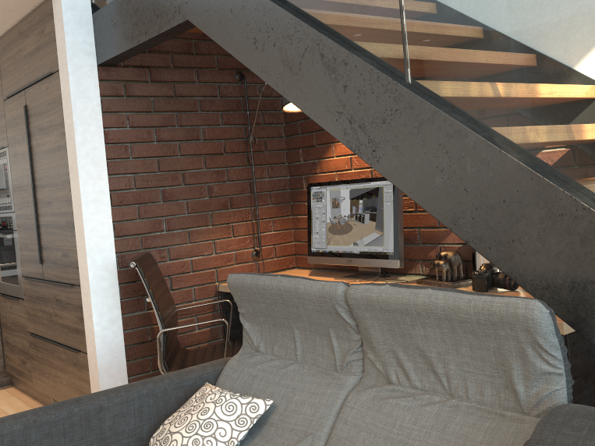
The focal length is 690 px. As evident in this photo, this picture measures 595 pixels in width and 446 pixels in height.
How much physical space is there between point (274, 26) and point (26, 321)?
3.00 metres

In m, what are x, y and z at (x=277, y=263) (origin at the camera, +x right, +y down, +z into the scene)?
(-0.13, 0.25, 4.31)

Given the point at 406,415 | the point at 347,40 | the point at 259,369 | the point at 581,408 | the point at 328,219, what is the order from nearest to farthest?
the point at 581,408 < the point at 406,415 < the point at 347,40 < the point at 259,369 < the point at 328,219

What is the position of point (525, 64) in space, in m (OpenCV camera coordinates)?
(0.56, -0.39, 1.70)

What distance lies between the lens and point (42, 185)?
398 centimetres

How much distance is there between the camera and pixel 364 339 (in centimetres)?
204

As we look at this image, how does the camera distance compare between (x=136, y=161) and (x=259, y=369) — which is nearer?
(x=259, y=369)

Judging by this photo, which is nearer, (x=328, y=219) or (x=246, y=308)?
(x=246, y=308)

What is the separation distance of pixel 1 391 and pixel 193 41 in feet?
9.45

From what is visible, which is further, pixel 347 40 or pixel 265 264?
pixel 265 264

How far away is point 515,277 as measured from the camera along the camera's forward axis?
1739 mm

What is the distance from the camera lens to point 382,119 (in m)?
2.03

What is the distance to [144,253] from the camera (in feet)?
12.3

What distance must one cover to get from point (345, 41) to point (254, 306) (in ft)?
3.12

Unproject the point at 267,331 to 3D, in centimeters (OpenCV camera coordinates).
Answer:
(-11, 38, 244)

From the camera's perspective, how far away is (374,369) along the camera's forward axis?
2014mm

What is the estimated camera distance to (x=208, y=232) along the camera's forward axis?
4.01 meters

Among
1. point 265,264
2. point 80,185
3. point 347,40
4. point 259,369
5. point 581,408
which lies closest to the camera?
point 581,408

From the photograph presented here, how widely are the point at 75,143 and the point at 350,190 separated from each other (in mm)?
1461

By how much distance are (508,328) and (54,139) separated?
2.90 m

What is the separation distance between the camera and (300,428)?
206 centimetres

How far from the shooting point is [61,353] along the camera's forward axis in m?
4.00

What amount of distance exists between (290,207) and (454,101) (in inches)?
100
